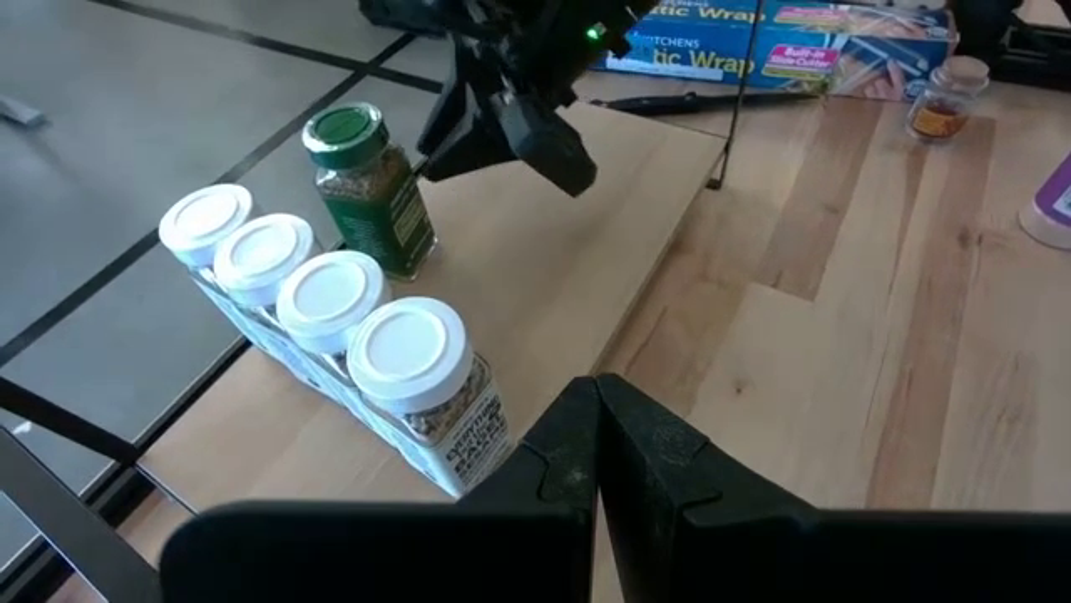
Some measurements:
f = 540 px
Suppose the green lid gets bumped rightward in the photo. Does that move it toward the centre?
Yes.
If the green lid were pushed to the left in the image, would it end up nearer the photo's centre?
No.
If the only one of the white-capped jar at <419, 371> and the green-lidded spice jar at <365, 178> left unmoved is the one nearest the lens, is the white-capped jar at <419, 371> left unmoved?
Yes.
